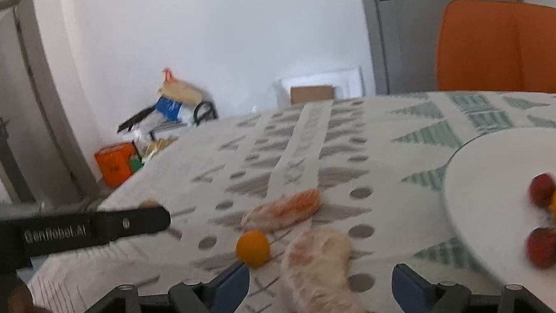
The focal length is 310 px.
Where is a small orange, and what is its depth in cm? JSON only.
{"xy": [253, 250], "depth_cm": 20.3}
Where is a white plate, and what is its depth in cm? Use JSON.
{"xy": [489, 175], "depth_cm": 20.9}
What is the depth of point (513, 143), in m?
0.221
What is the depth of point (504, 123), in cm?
31.3
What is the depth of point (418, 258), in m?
0.186
